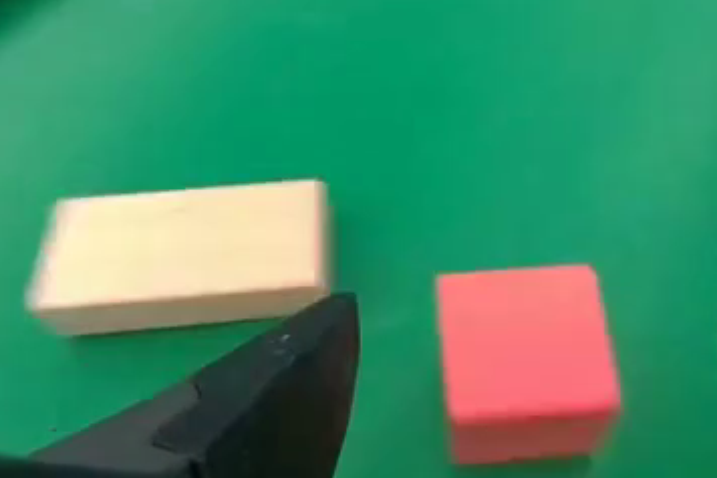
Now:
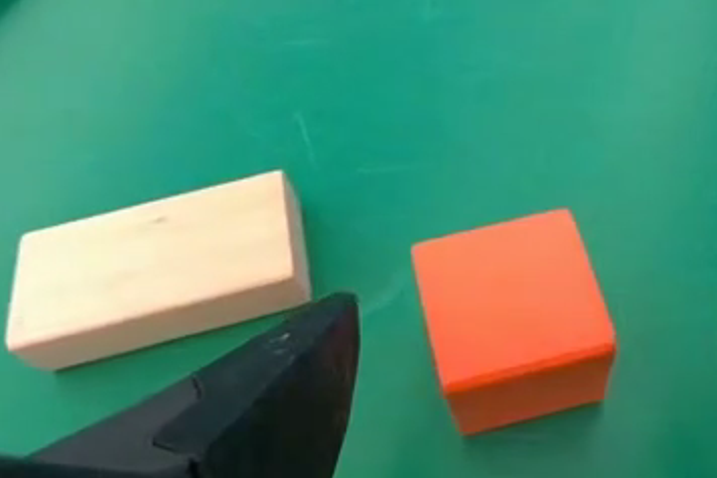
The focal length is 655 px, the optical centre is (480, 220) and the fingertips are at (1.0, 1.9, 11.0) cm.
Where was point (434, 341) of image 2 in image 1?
[447, 372]
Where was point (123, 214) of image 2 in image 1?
[162, 197]
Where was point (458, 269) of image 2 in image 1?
[479, 306]
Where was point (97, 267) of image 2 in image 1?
[128, 244]
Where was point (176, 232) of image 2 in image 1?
[210, 224]
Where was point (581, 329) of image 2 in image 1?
[588, 381]
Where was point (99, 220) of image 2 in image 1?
[137, 199]
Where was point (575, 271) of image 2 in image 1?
[589, 326]
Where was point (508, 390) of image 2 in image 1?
[513, 429]
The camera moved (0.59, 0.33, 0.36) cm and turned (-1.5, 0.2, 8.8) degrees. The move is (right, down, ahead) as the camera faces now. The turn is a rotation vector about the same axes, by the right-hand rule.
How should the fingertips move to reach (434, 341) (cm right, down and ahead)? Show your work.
In image 1: (447, 372)
Lens distortion: small
Without the rotation = (447, 372) rotated by (1.5, -0.2, -8.8) degrees = (467, 358)
Disparity in x = 467 - 434 = 33 px
Pixels from centre = 467 - 480 = -13 px
Depth = (focal length * move right - pixels from centre * move ahead) / disparity = (655 * 0.59 - (-13) * 0.36) / 33 = (386.45 - (-4.68)) / 33 = 391.13 / 33 = 11.9 cm
Right of the camera = (x - centre x) * depth / focal length = (434 - 480) * 11.9 / 655 = -0.8 cm
Down from the camera = (y - centre y) * depth / focal length = (341 - 220) * 11.9 / 655 = 2.2 cm
Offset = (right, down, depth) - fingertips = (-0.8, 2.2, 11.9) - (1.0, 1.9, 11.0) = (-1.8, 0.3, 0.9) cm
Would the fingertips close on that exact spot? maybe
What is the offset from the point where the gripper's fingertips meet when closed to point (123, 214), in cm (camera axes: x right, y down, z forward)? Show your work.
In image 1: (162, 197)
Lens distortion: small
Without the rotation = (162, 197) rotated by (1.5, -0.2, -8.8) degrees = (158, 229)
Disparity in x = 158 - 123 = 35 px
Pixels from centre = 158 - 480 = -322 px
Depth = (focal length * move right - pixels from centre * move ahead) / disparity = (655 * 0.59 - (-322) * 0.36) / 35 = (386.45 - (-115.92)) / 35 = 502.37 / 35 = 14.4 cm
Right of the camera = (x - centre x) * depth / focal length = (123 - 480) * 14.4 / 655 = -7.8 cm
Down from the camera = (y - centre y) * depth / focal length = (214 - 220) * 14.4 / 655 = -0.1 cm
Offset = (right, down, depth) - fingertips = (-7.8, -0.1, 14.4) - (1.0, 1.9, 11.0) = (-8.8, -2.0, 3.4) cm
Would the fingertips close on that exact spot? no
